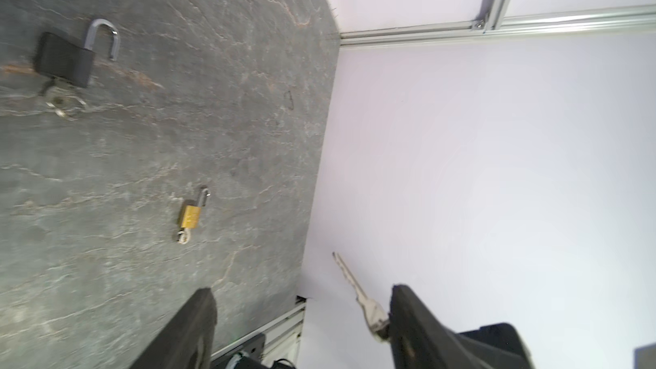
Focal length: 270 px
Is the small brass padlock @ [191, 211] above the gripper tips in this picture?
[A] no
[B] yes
[B] yes
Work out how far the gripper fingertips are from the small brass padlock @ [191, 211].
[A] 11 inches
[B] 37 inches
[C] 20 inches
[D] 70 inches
[A] 11 inches
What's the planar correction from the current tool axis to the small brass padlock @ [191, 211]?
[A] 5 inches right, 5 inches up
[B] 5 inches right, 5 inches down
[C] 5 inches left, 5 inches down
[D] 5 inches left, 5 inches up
[C] 5 inches left, 5 inches down
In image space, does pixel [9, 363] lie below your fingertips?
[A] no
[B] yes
[B] yes
